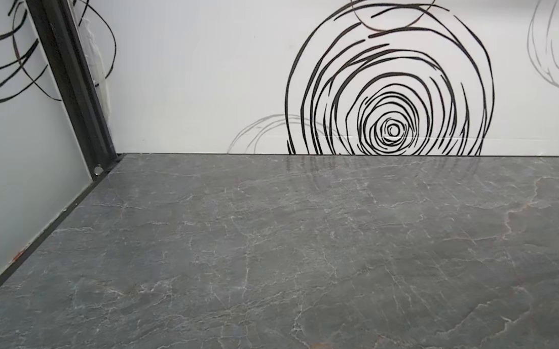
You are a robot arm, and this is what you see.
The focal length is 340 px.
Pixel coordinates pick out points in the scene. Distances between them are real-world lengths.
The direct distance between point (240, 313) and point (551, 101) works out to 20.4 inches.
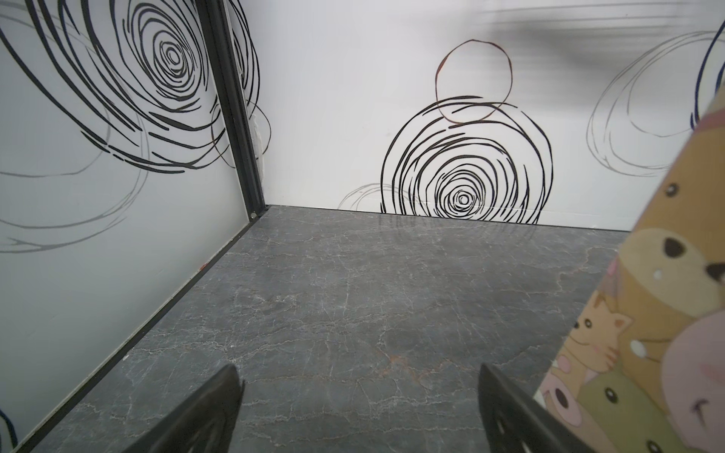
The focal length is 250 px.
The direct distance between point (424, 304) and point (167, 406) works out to 10.1 inches.
